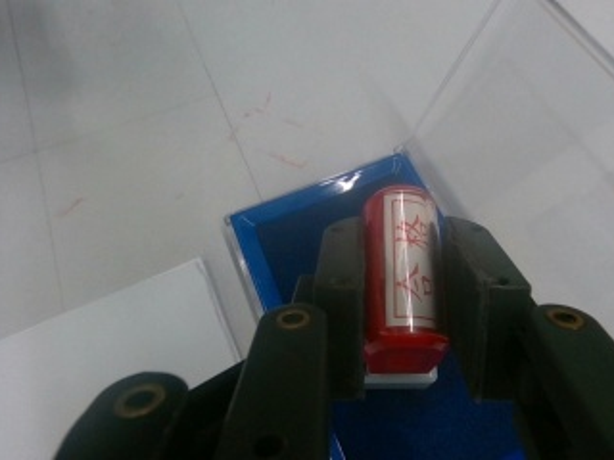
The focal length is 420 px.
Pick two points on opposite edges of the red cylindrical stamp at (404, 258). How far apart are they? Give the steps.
True size ≈ 4.3 cm
Edges: (403, 186), (406, 372)
Apparent size = √((406 - 403)² + (372 - 186)²) = 186 px
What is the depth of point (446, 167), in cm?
20.0
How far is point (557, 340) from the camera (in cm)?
6.4
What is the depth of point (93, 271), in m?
0.179
